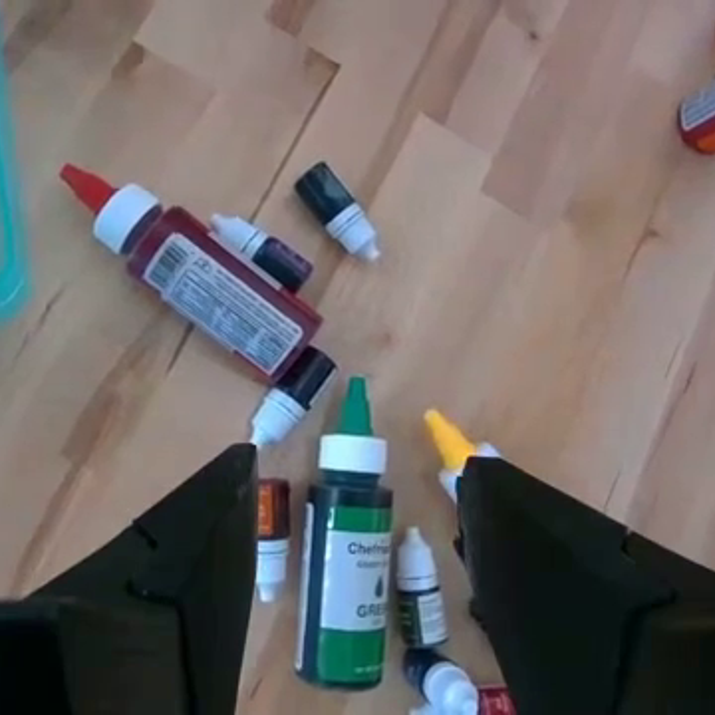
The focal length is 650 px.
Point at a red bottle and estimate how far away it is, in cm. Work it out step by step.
Location: (219, 294)
Opposite edges: (63, 168), (299, 353)
Apparent size = √((299 − 63)² + (353 − 168)²) = 300 px
True size ≈ 12.1 cm
Distance from the camera = focal length × true size ÷ apparent size = 650 × 12.1 ÷ 300 = 26.2 cm
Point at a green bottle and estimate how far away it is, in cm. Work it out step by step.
Location: (338, 662)
Opposite edges: (306, 529), (389, 535)
Apparent size = √((389 − 306)² + (535 − 529)²) = 83 px
True size ≈ 3.3 cm
Distance from the camera = focal length × true size ÷ apparent size = 650 × 3.3 ÷ 83 = 25.8 cm
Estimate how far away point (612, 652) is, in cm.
6.5
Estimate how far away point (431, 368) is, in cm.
29.8
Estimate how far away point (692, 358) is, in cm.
32.7
